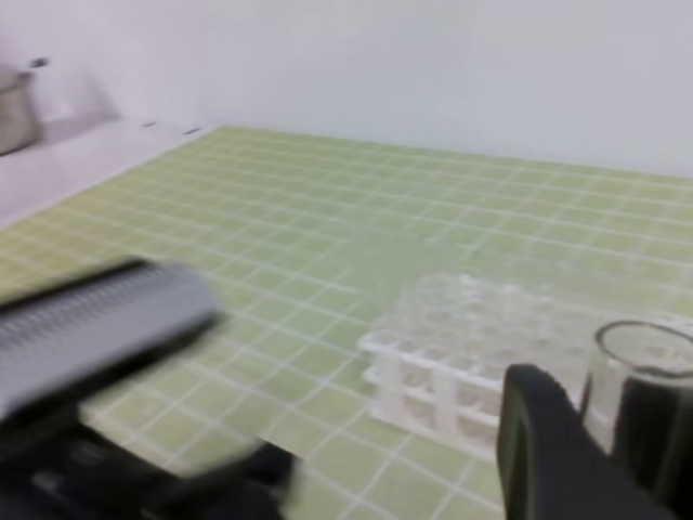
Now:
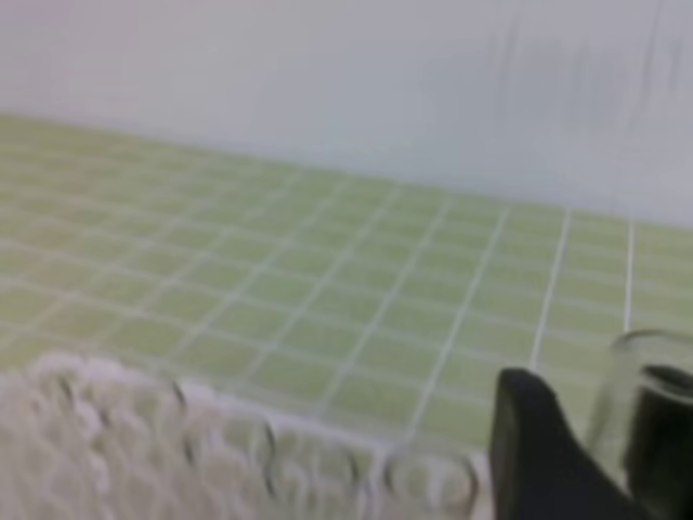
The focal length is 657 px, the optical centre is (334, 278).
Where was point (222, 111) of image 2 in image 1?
[496, 127]
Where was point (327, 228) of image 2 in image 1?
[583, 209]
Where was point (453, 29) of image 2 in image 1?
[686, 53]
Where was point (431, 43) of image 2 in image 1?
[668, 65]
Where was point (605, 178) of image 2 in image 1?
out of view
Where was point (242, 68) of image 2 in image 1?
[513, 95]
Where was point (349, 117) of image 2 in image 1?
[600, 125]
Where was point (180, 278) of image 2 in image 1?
[479, 246]
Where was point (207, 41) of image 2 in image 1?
[487, 78]
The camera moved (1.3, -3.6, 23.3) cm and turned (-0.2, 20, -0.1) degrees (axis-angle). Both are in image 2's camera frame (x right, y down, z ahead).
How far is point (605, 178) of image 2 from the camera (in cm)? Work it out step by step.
Same point in image 1: out of view, so can't triangulate
Estimated depth ≈ 53.4 cm
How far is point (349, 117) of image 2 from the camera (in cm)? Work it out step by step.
Same point in image 1: (600, 125)
Lens distortion: small
Without the rotation = (600, 125) rotated by (0.2, -20, 0.1) degrees = (358, 134)
Parallax in y = 134 - 117 = 17 px
Pixels from centre = 134 - 278 = -144 px
Depth = (focal length × move down - pixels from centre × move ahead) / parallax = (657 × (-3.6) - (-144) × 23.3) / 17 = (-2365.2 - (-3355.2)) / 17 = 990 / 17 = 58.2 cm
